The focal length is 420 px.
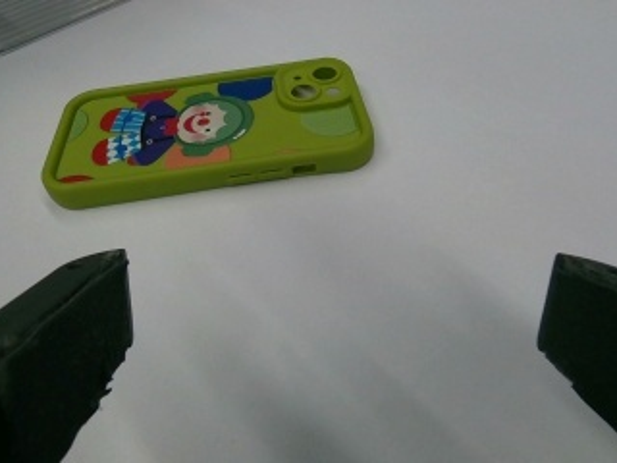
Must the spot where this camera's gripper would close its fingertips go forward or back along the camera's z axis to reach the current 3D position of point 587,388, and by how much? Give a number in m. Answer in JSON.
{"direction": "back", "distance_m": 0.031}

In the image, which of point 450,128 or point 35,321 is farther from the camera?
point 450,128

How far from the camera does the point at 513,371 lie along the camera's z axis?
13.5 centimetres

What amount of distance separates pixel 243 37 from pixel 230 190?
0.134 meters

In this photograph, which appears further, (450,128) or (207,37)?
(207,37)

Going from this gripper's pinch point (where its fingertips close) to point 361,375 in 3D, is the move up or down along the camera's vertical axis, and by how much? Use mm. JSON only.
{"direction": "down", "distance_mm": 40}

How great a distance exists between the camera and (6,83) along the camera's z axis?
25.6 centimetres

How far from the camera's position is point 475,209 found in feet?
0.577

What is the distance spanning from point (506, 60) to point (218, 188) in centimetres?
17.7

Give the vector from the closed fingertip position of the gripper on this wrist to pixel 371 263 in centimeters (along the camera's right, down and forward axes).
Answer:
(1.9, 0.6, 5.0)

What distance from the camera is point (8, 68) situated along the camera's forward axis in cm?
26.6

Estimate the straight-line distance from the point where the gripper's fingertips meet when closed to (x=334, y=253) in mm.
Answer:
54

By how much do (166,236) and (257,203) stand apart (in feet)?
0.135

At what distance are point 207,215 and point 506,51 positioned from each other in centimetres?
19.6

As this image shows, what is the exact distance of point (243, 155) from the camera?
187mm

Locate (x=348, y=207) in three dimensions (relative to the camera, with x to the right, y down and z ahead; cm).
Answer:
(1.7, -1.0, 18.0)

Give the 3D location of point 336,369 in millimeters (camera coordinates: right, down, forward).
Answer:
(9, 45, 138)

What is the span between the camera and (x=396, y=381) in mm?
135

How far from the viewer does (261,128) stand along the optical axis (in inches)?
7.79

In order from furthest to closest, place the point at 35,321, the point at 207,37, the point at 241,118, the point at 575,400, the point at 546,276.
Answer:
the point at 207,37, the point at 241,118, the point at 546,276, the point at 575,400, the point at 35,321

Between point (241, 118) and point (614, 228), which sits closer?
point (614, 228)

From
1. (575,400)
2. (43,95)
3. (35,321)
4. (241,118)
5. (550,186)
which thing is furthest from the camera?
(43,95)

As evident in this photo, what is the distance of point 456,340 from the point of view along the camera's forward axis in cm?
14.2

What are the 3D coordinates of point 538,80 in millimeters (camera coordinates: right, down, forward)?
(122, -81, 226)

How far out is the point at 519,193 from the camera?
0.179 m

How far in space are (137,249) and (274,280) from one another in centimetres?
6.1

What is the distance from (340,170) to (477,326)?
0.087 meters
